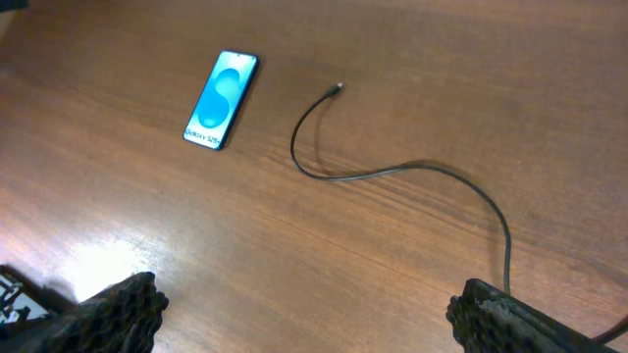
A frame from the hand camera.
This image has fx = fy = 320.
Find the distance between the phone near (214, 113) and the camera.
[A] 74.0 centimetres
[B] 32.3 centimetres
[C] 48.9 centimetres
[C] 48.9 centimetres
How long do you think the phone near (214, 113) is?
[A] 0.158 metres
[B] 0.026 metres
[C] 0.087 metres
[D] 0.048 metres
[A] 0.158 metres
